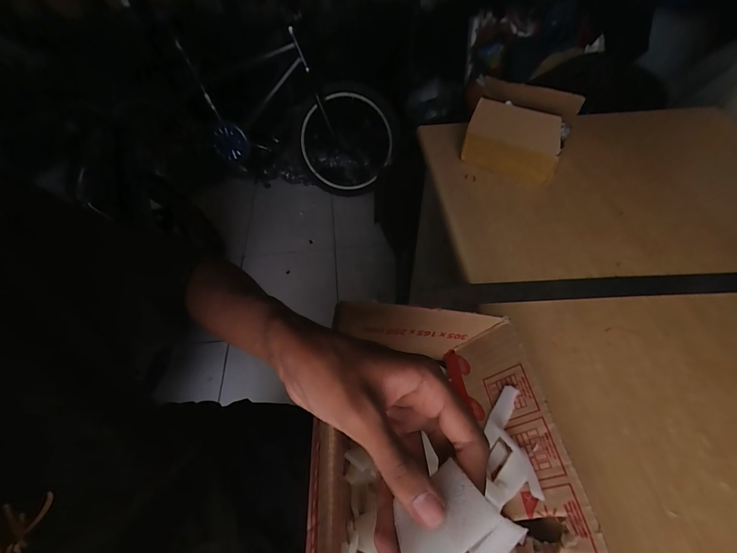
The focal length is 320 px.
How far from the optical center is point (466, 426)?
17.5 centimetres

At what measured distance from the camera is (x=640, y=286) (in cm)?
38.1

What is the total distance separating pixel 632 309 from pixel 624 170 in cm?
27.5

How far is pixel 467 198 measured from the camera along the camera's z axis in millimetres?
487

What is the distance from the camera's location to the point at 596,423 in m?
0.296

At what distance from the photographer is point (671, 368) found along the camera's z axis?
32.0 centimetres

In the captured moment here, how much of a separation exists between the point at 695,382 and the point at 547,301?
0.145 m

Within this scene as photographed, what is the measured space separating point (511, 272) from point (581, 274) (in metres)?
0.085

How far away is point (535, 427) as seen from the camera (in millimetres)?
258

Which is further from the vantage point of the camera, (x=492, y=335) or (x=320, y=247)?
(x=320, y=247)

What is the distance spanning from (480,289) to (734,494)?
0.258 metres

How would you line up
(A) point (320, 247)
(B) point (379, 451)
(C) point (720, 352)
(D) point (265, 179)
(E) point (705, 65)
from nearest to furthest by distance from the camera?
(B) point (379, 451)
(C) point (720, 352)
(E) point (705, 65)
(A) point (320, 247)
(D) point (265, 179)

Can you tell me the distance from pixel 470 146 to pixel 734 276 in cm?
36.6

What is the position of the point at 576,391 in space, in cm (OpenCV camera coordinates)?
(20.0, 11.1, 31.1)

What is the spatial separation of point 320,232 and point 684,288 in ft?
4.212

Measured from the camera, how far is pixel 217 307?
0.945ft

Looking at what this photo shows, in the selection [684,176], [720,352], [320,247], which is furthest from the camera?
[320,247]

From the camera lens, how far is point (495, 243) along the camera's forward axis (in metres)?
0.425

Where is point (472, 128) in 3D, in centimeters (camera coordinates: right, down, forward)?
(15.9, -22.5, 49.4)

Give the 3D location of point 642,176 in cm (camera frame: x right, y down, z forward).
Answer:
(43.0, -15.8, 50.9)

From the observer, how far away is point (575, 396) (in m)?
0.309

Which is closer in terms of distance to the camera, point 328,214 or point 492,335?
point 492,335

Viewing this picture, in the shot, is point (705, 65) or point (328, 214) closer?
point (705, 65)
